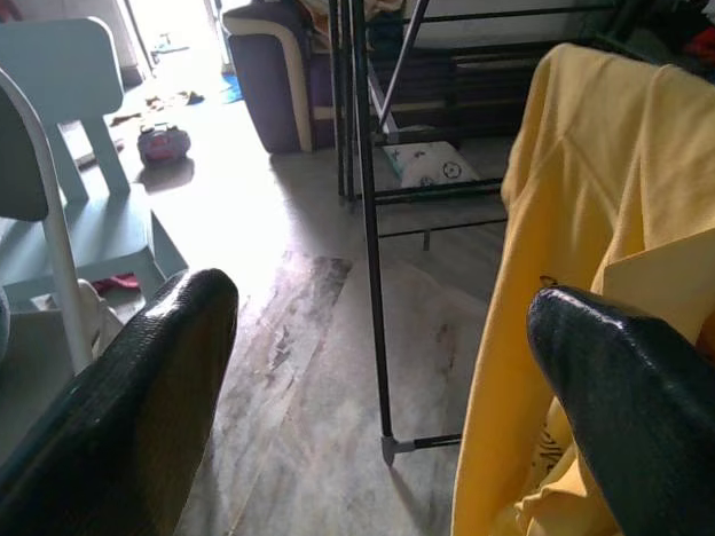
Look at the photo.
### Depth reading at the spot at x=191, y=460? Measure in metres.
0.076

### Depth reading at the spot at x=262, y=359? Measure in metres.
0.966

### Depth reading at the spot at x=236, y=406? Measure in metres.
0.886

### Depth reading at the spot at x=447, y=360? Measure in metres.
0.933

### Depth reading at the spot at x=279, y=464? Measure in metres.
0.796

